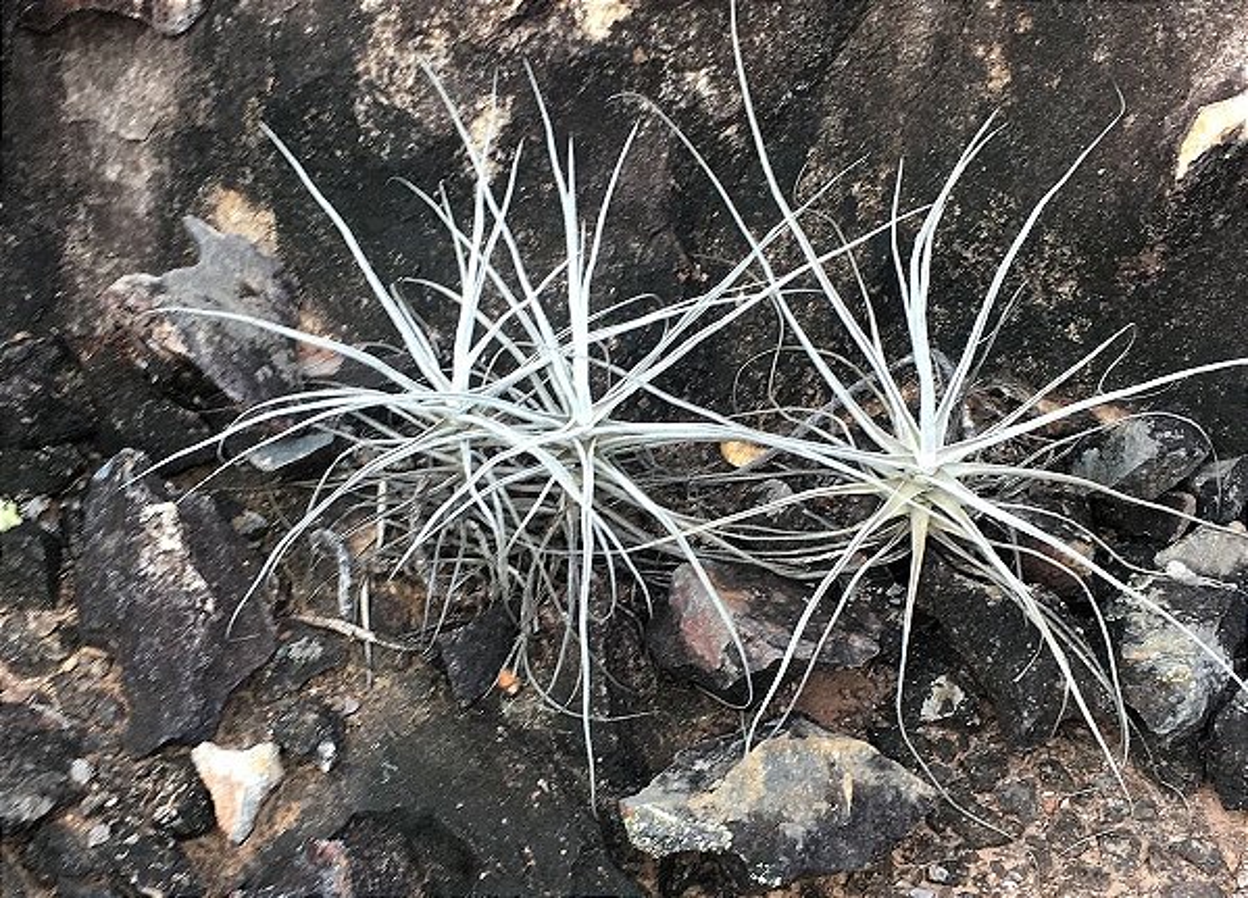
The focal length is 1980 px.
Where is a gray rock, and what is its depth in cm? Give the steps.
Location: (780, 803)
Endpoints: (621, 807), (934, 794)
Size in pixels = √((934 - 621)² + (807 - 794)²) = 313 px
True size ≈ 14.1 cm
Depth = focal length · true size / size in pixels = 1980 · 14.1 / 313 = 89.2 cm
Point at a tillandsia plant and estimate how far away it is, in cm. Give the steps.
Location: (513, 415)
Endpoints: (432, 78), (594, 759)
Size in pixels = √((594 - 432)² + (759 - 78)²) = 700 px
True size ≈ 33.9 cm
Depth = focal length · true size / size in pixels = 1980 · 33.9 / 700 = 95.9 cm
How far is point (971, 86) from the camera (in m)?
1.063
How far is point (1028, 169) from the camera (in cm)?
105.9
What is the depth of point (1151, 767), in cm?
95.4
